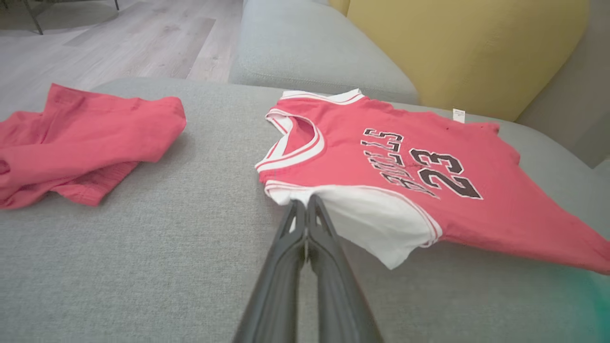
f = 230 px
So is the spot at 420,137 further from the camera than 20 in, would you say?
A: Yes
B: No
B
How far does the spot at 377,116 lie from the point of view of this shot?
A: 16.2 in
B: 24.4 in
A
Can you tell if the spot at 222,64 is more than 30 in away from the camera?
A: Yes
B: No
A
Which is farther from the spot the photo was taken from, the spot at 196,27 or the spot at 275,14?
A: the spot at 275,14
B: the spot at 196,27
B
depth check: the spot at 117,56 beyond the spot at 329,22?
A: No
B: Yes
B
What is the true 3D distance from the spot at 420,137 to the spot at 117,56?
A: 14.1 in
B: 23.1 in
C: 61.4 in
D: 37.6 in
C
